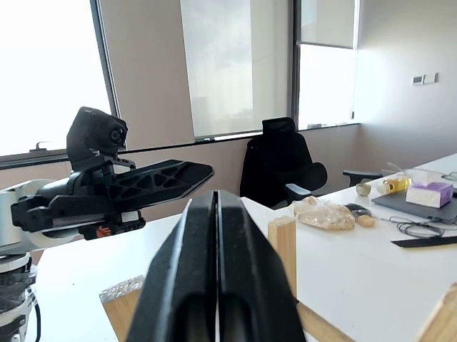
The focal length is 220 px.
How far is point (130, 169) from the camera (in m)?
0.202
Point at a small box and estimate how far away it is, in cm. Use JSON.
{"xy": [433, 195], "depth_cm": 71.0}
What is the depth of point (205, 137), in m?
1.640
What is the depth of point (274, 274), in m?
0.061
